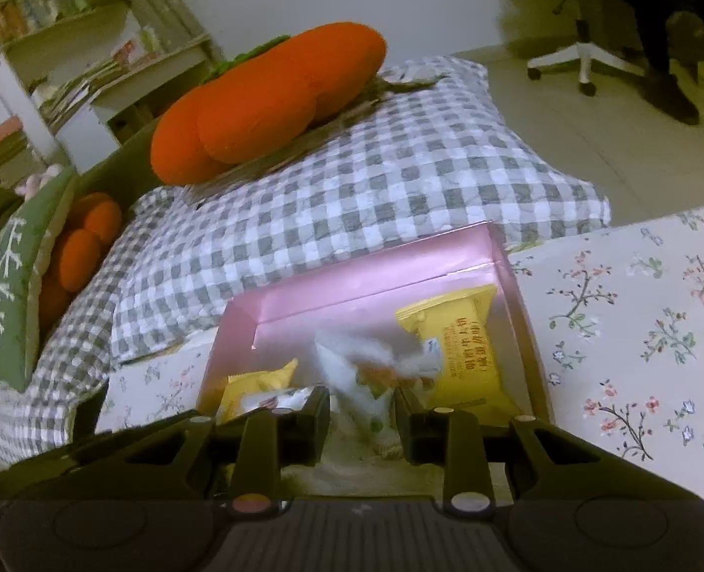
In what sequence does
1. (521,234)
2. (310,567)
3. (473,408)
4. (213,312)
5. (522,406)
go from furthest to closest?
(213,312) > (521,234) > (522,406) > (473,408) > (310,567)

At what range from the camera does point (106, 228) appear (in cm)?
58.5

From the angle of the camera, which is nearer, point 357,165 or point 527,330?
point 527,330

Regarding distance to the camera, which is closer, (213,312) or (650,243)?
(650,243)

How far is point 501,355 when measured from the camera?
24.1 centimetres

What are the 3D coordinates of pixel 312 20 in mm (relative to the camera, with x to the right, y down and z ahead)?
(-222, -1468, 1651)

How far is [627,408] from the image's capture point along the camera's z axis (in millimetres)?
177

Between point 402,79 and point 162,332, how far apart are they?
477 mm

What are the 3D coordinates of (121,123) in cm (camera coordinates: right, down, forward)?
(-107.9, -78.0, 137.0)

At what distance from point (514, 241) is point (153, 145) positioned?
0.478 metres

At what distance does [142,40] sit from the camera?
1447 millimetres

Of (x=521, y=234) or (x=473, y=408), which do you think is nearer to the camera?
(x=473, y=408)

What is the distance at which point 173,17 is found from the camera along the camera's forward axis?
146.0cm

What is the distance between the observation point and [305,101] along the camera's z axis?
37.0 centimetres

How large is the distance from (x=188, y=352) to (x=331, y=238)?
212mm

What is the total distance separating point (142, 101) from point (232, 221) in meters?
1.643

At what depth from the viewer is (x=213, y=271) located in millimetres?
377

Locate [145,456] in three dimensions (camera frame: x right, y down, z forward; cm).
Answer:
(-4.7, 3.7, 6.7)

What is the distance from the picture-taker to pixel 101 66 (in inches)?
35.75

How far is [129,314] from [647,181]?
116.8 cm

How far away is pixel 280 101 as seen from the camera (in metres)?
0.362

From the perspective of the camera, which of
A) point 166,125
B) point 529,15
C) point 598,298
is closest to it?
point 598,298

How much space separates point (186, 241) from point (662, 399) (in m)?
0.487
